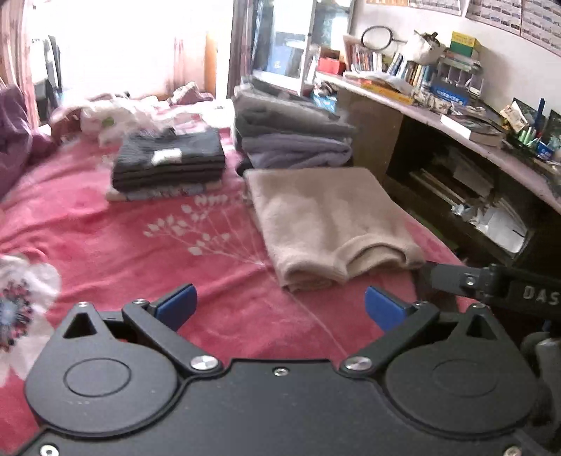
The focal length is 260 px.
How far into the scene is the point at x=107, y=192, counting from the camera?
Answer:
~382 mm.
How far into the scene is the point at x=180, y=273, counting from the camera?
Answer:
~310 mm.
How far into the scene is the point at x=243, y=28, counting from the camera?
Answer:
~1656 mm.
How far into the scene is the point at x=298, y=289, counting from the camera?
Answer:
~316 mm.
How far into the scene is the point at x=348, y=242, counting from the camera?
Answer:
~350 mm.
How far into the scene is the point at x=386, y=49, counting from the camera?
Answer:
~1215 mm.
